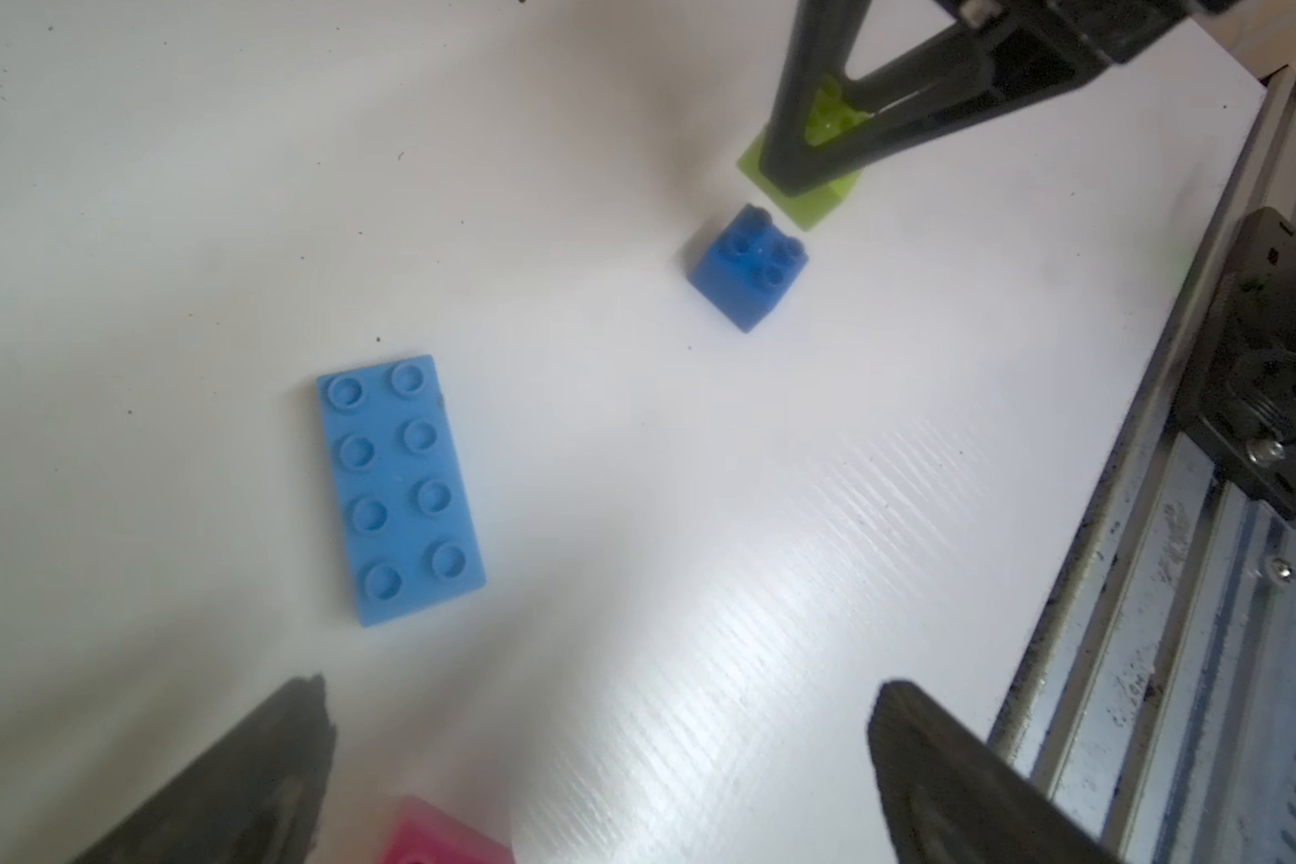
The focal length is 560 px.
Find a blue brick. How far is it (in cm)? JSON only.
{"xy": [390, 445], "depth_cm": 15.1}
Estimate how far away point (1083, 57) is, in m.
0.11
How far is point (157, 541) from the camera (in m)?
0.15
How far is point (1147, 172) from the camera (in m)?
0.33
